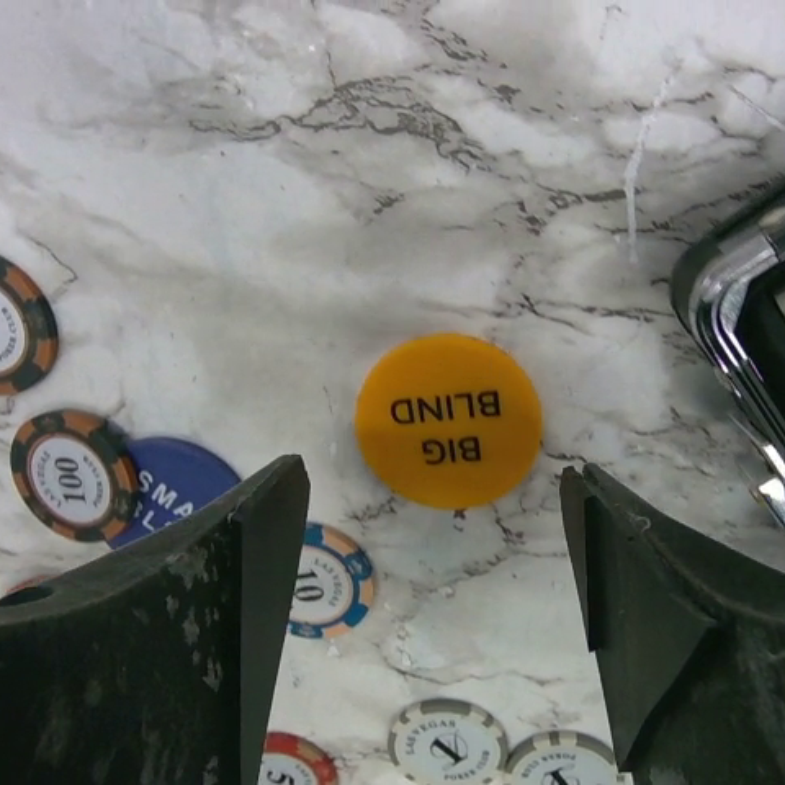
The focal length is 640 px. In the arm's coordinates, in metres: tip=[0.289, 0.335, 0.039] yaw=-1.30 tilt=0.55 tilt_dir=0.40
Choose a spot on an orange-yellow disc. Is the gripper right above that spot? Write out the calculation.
Orange-yellow disc: at (447, 417)
Going straight down, the gripper lands at: (446, 444)
Gap right in the picture ≈ 0.000 m
Gap up in the picture ≈ 0.008 m
Picture right, in the arm's axes = (cos(yaw), sin(yaw)) = (cos(-1.30), sin(-1.30)) = (0.267, -0.964)
Picture up, in the arm's axes = (-sin(yaw), cos(yaw)) = (0.964, 0.267)
Move = gap right · picture right + gap up · picture up = 0.000 · (0.267, -0.964) + 0.008 · (0.964, 0.267) = (0.008, 0.002) m
Goal = tip + move = (0.289, 0.335) + (0.008, 0.002) = (0.297, 0.337) m
Length of the move = √(0.008² + 0.002²) = 0.008 m
Lined up (within 0.02 m)? 0.008 < 0.02, so yes
